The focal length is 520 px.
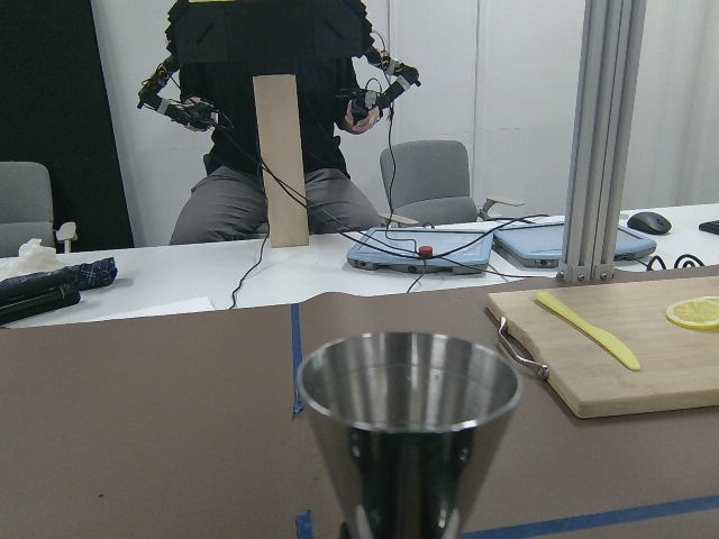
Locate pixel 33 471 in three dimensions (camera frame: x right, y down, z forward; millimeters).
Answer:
(-252, 153, 401)

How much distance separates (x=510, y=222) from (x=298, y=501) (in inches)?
42.54

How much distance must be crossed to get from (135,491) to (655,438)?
0.40 metres

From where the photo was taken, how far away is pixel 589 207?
666mm

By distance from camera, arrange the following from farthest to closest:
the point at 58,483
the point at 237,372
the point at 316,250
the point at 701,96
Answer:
the point at 701,96
the point at 316,250
the point at 237,372
the point at 58,483

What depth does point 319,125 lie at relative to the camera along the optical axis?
1.59 metres

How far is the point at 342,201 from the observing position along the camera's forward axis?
1494 millimetres

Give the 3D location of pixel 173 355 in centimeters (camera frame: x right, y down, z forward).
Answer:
(-20.2, 9.0, 56.6)

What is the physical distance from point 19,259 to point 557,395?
112.3cm

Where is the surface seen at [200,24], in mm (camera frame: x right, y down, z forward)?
(-335, -521, 1094)

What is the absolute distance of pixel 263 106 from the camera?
3.848ft

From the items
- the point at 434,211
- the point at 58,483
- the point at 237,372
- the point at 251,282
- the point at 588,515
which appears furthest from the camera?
the point at 434,211

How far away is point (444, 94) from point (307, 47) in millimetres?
1511

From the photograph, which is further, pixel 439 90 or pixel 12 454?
pixel 439 90

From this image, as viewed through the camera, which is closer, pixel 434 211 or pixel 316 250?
pixel 316 250

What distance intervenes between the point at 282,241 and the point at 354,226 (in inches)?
9.60

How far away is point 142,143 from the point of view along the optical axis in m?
2.34

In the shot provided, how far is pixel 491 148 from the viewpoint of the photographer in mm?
2630

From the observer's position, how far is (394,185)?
2147mm

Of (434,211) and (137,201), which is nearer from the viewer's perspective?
(434,211)

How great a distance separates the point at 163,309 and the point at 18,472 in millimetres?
554

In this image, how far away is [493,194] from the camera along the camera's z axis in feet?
8.90

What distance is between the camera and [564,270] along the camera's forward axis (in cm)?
70.1
